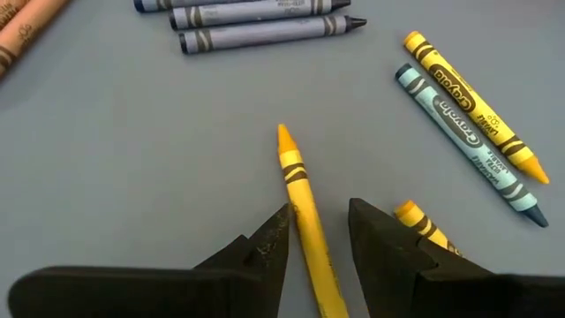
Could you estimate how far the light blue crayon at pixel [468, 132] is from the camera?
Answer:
I'd estimate 12.4cm.
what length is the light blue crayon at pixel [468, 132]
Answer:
Around 9.0cm, longest side.
